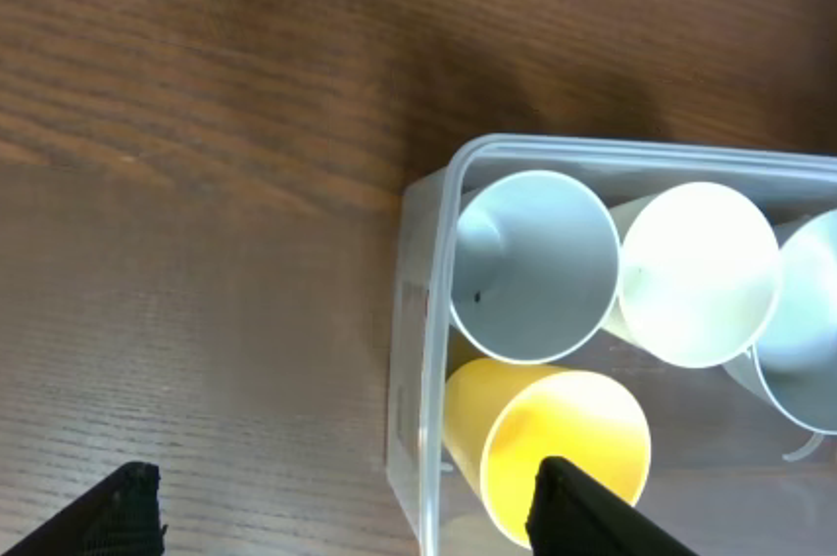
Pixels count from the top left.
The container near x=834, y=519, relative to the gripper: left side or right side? That's right.
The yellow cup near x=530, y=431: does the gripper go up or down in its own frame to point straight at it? The gripper should go down.
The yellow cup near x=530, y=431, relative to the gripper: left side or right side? That's right.
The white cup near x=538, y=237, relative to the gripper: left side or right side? That's right.
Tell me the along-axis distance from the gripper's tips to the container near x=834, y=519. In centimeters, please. Approximately 18.6 centimeters.
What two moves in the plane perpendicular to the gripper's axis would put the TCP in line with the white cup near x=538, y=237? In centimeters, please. Go 9.8 centimeters right and 4.9 centimeters down.
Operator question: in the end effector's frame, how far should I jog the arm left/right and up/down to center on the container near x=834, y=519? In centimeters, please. Move 28.3 centimeters right and 21.3 centimeters down.
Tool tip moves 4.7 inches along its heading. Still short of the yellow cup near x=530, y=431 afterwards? yes
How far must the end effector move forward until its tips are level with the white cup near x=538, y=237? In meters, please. 0.208 meters.
